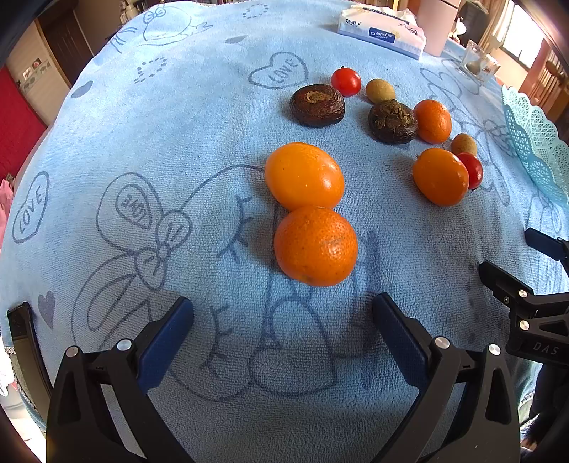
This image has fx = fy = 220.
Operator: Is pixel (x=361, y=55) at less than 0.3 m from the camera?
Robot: Yes
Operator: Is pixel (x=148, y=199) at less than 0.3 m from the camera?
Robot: Yes
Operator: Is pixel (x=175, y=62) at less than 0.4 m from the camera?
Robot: Yes
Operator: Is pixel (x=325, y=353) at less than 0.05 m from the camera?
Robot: No
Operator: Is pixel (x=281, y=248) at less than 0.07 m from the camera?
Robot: No
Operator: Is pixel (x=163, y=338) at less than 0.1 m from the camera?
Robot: Yes
